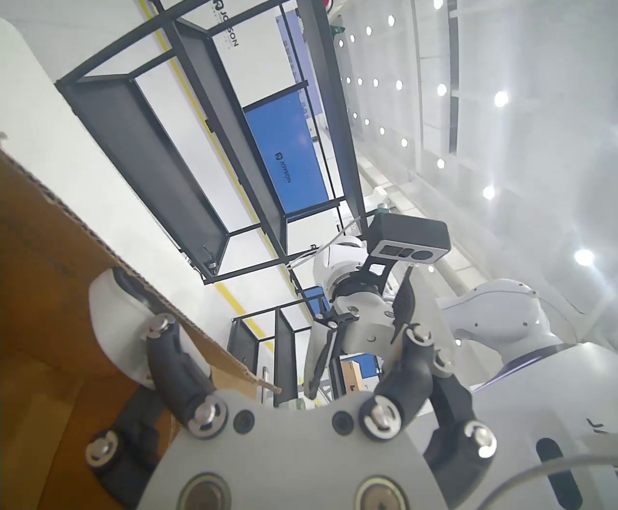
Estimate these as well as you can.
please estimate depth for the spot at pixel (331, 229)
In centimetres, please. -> 350.4
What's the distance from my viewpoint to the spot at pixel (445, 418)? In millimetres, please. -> 66
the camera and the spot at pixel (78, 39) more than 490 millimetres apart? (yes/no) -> yes
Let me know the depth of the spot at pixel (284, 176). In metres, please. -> 2.868
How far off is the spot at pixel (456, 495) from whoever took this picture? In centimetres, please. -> 5.1
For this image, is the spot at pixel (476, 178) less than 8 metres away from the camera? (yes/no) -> yes
